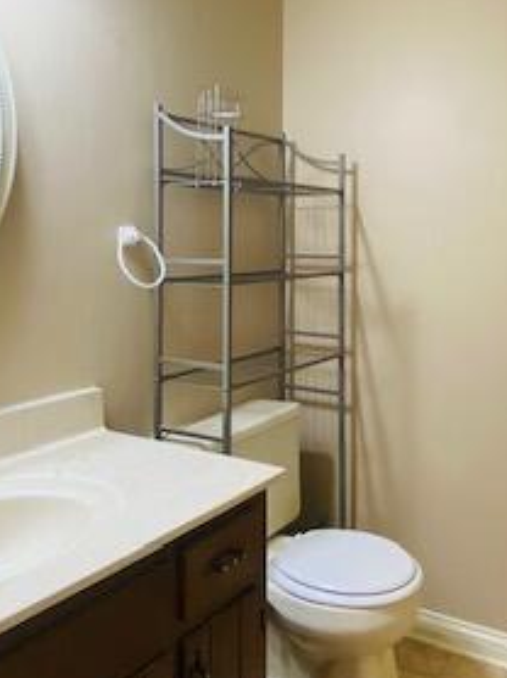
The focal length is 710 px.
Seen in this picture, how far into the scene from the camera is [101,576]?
1.11 meters

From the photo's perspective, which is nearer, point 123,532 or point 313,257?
point 123,532

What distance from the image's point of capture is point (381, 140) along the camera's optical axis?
222 cm

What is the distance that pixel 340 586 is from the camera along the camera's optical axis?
1.81m

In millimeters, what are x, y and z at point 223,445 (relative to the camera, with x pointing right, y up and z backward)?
(-75, -264, -1909)

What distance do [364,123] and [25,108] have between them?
1.13 meters

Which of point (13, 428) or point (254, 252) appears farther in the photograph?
point (254, 252)

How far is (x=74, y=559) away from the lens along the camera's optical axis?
3.69ft

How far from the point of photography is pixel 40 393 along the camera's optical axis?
166 cm

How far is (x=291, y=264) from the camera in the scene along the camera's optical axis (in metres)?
2.49

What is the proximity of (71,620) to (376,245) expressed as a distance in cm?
153

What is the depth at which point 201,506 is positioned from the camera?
52.0 inches

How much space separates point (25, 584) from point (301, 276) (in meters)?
1.36

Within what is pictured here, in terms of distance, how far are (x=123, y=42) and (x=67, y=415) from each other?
0.93 metres

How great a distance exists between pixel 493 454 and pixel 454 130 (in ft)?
3.24

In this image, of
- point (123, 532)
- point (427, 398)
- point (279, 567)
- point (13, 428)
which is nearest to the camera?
point (123, 532)

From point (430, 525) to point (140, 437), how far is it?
103 cm

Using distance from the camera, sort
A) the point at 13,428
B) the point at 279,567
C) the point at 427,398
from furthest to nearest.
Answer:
the point at 427,398
the point at 279,567
the point at 13,428

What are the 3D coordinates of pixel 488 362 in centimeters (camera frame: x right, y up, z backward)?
(71, -6, -213)

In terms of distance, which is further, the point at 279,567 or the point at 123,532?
the point at 279,567

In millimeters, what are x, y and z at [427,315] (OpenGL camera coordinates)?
(551, 82, -2218)

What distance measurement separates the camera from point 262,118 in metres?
2.30

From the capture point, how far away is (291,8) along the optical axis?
234 cm
